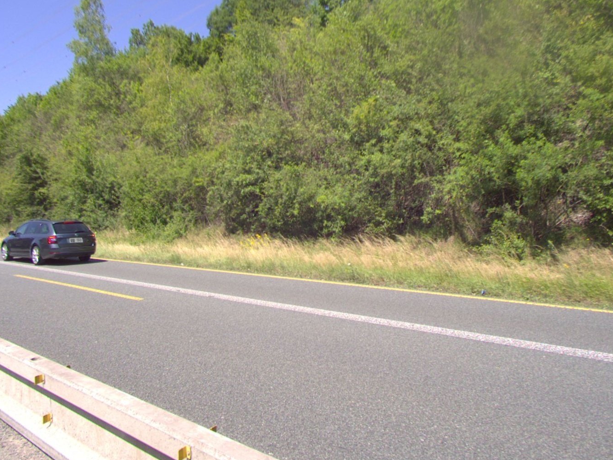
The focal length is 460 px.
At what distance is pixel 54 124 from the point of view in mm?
40326

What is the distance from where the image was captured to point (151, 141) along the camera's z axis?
24.7 m

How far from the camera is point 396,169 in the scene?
1209 cm

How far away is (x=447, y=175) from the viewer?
48.5 feet

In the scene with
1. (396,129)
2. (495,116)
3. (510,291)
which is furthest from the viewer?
(396,129)

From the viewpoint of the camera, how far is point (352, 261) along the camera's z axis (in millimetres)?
11466

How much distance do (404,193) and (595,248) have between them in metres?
5.14

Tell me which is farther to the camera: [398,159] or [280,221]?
[280,221]

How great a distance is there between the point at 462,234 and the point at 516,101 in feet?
11.5

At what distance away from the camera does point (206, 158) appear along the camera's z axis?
20.5 metres

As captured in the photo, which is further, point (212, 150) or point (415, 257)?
point (212, 150)

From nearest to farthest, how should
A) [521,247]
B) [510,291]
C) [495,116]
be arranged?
1. [510,291]
2. [521,247]
3. [495,116]

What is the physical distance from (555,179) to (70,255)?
12.5m

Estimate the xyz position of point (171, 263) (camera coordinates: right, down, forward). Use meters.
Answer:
(-4.38, 1.06, 14.56)

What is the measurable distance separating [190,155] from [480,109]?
13860 millimetres

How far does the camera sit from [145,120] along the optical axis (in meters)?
24.5

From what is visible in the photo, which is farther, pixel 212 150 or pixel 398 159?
pixel 212 150

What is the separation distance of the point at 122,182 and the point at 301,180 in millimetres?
13541

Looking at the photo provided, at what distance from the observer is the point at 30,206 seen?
28.8 metres

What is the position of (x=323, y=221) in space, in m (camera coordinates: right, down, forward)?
(0.54, -0.29, 15.13)

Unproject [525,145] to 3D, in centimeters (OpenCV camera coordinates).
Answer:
(507, -193, 1091)

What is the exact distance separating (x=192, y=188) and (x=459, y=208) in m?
10.8

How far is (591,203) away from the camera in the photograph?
10.7 meters
